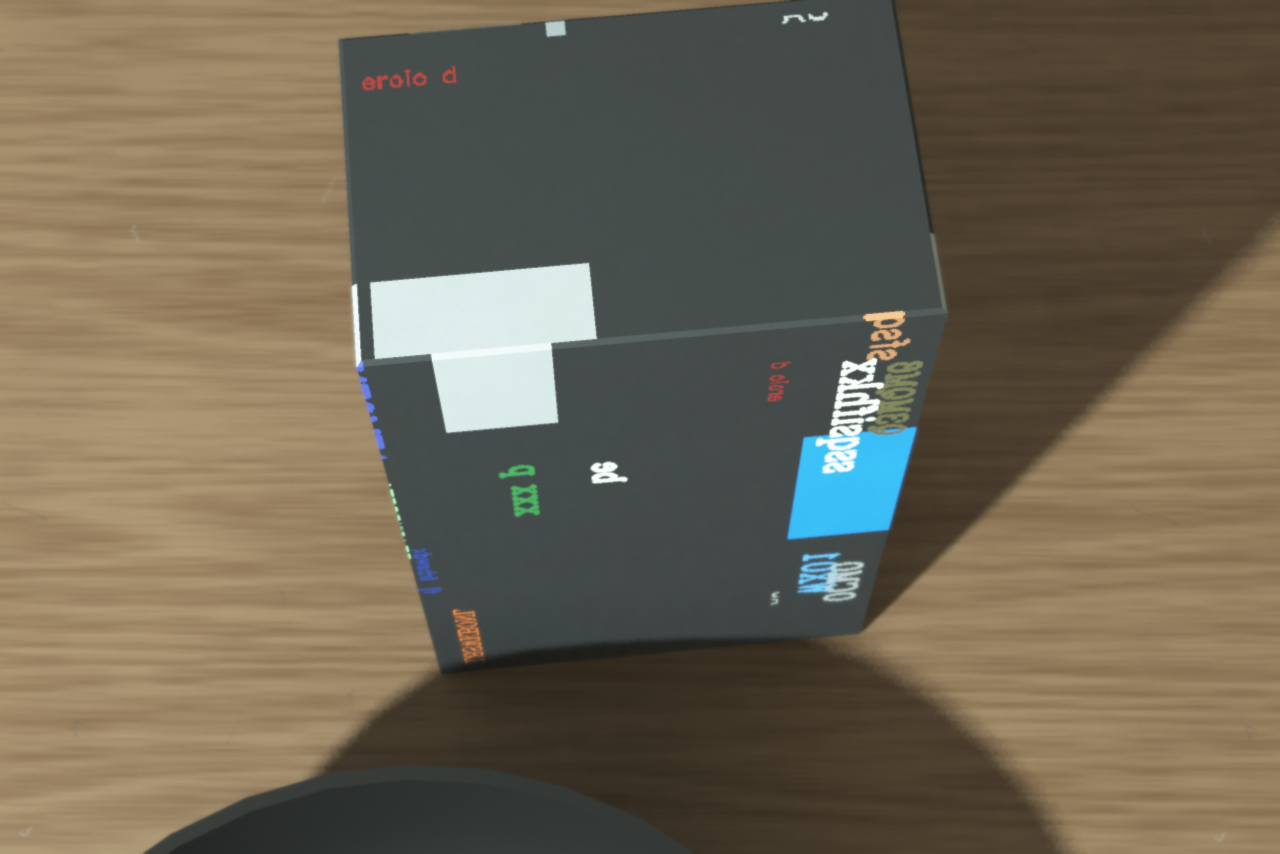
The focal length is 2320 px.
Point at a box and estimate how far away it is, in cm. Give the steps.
Location: (641, 321)
Edges: (356, 359), (946, 308)
Apparent size = sqrt((946 - 356)^2 + (359 - 308)^2) = 592 px
Real size: about 9.4 cm
Distance from the camera = focal length * real size / apparent size = 2320 * 9.4 / 592 = 36.8 cm
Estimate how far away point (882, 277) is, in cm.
37.3
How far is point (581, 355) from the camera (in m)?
0.37
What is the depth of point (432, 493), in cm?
42.0
